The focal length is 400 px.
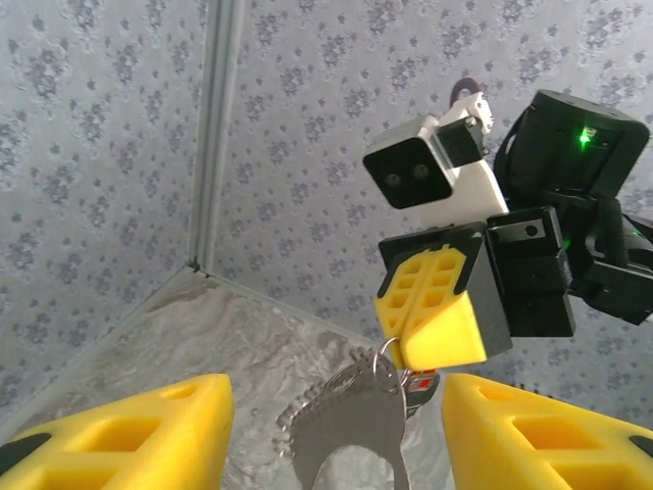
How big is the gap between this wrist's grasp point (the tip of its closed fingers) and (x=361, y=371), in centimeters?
9.4

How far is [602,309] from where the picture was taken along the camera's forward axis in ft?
0.90

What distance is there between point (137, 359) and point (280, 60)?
0.54 m

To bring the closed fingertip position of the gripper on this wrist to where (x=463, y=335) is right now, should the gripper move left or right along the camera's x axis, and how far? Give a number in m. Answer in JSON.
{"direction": "right", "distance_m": 0.057}

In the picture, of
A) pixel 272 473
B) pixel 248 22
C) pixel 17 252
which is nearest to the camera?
pixel 17 252

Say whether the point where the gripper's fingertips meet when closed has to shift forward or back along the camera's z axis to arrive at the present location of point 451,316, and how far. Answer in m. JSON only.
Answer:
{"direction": "forward", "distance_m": 0.081}

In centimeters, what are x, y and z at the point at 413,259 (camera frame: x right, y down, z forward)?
(4.5, 0.8, 21.9)

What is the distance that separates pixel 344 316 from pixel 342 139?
1.283ft

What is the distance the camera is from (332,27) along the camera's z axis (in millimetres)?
615

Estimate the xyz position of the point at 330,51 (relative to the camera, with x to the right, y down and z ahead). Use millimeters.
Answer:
(-2, -308, 633)

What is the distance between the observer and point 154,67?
558 millimetres

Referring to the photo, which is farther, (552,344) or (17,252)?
(552,344)

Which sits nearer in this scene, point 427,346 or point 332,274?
point 427,346

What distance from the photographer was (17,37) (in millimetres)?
372

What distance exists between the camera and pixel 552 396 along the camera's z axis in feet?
2.69

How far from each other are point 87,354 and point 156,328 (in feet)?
0.37

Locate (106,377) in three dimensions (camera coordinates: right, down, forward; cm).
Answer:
(-34.4, 20.1, 60.7)

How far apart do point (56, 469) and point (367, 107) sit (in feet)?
2.17

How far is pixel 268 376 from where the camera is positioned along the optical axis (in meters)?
0.68

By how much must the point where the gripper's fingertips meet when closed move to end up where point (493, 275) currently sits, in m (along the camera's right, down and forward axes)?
(0.086, -0.019, 0.122)

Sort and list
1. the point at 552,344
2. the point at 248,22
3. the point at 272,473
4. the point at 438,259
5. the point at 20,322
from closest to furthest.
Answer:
the point at 438,259 < the point at 20,322 < the point at 272,473 < the point at 248,22 < the point at 552,344

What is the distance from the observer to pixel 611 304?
0.880ft

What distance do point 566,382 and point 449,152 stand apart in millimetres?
780

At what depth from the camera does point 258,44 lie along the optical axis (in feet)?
2.16

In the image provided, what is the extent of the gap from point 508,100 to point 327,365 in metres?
0.53

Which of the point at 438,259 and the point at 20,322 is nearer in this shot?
the point at 438,259

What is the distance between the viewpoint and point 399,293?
202mm
